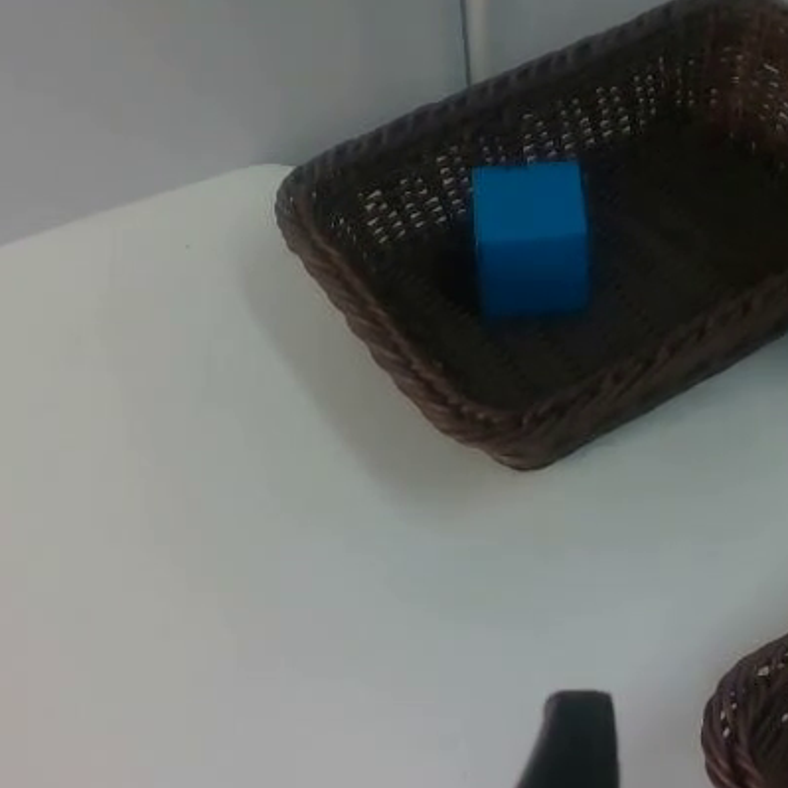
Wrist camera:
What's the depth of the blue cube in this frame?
Roughly 0.543m

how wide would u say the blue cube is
Roughly 0.048m

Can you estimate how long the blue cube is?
Roughly 0.067m

